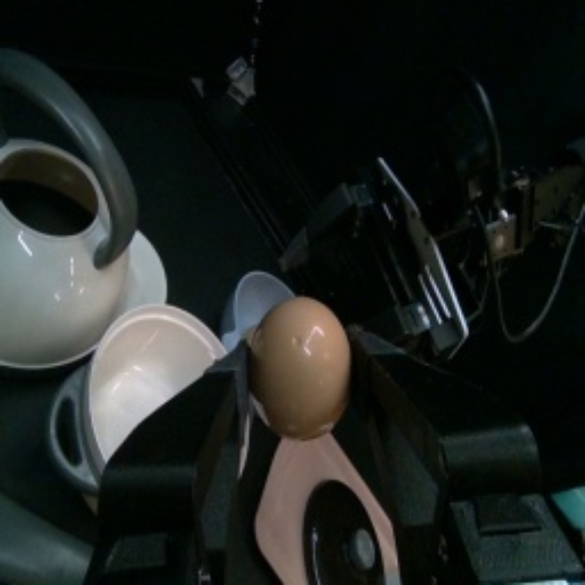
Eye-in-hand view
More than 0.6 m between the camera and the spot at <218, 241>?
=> No
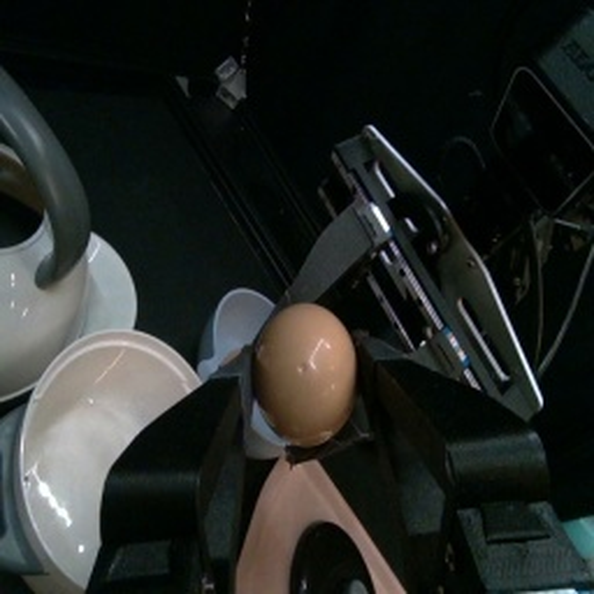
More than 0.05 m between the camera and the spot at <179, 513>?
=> Yes
